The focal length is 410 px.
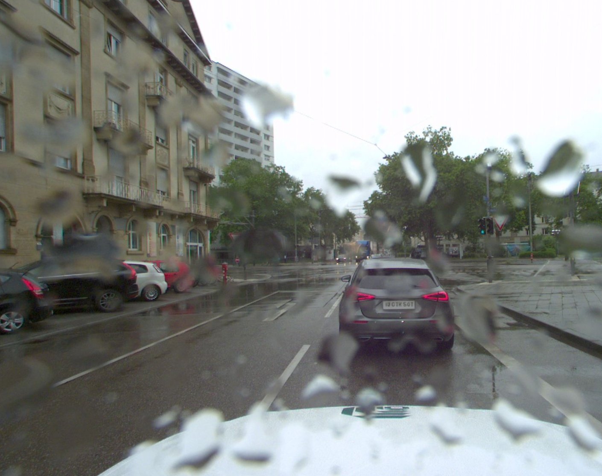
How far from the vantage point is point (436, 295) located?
18.6ft

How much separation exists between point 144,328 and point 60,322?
15.4ft

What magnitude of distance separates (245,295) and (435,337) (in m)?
23.1

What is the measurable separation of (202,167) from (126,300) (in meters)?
22.1

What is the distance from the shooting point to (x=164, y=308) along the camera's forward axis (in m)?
19.2

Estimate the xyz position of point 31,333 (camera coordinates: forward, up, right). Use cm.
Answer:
(1065, -218, -601)

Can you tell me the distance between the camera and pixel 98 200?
2276 centimetres

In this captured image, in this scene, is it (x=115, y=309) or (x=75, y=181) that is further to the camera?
(x=75, y=181)

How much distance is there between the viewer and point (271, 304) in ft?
44.3

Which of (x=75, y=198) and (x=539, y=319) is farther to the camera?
(x=75, y=198)

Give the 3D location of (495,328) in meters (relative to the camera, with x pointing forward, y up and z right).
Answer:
(7.49, -1.75, 3.81)

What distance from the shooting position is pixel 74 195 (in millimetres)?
22088

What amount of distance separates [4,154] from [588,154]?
65.8 ft

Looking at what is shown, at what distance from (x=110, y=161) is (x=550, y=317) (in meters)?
24.1

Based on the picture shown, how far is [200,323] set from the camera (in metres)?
10.5

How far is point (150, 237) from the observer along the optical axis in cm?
2856

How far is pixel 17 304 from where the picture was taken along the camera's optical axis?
1064cm

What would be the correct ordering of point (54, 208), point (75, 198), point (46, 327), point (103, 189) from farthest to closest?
1. point (103, 189)
2. point (75, 198)
3. point (54, 208)
4. point (46, 327)

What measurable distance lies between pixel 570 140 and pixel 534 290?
8.05m

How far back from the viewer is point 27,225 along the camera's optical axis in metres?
19.2

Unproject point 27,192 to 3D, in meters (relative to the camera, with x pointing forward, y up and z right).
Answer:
(19.29, 1.83, -10.93)

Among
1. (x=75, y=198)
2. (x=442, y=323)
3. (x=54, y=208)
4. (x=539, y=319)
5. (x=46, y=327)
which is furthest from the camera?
(x=75, y=198)

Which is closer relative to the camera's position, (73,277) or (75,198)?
(73,277)
